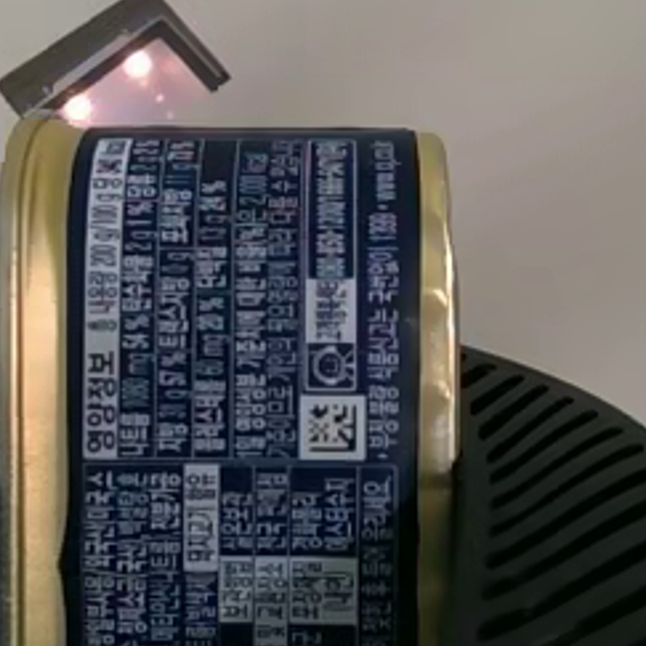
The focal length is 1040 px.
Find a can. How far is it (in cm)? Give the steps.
Position in the image: (229, 301)
Edge pixels: (1, 523), (447, 523)
Apparent size = 447 - 1 = 446 px
True size ≈ 4.5 cm
Distance from the camera = focal length · true size / apparent size = 1040 · 4.5 / 446 = 10.5 cm
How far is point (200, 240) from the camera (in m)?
0.108
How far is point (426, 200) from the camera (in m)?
0.109
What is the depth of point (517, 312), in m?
0.302
